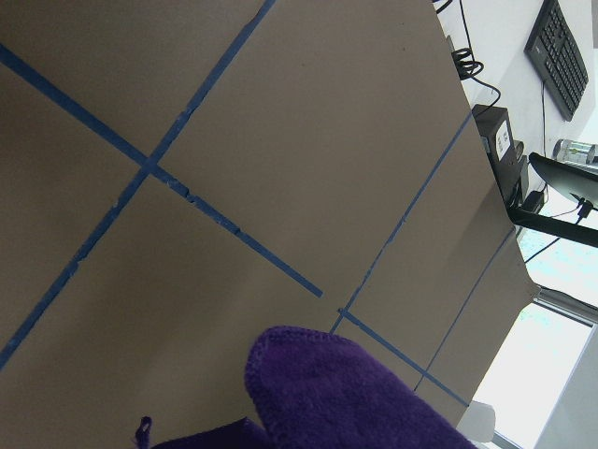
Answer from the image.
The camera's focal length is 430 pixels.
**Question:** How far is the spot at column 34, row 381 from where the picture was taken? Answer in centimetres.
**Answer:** 38.1 centimetres

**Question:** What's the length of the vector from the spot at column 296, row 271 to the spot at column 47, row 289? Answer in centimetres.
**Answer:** 29.2 centimetres

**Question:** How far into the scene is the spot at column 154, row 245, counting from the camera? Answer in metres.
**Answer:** 0.418 metres

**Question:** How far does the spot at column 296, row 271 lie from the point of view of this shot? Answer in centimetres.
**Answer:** 56.8 centimetres

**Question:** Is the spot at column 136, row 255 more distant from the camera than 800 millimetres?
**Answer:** No

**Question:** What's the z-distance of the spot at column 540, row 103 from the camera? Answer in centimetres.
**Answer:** 115.5 centimetres

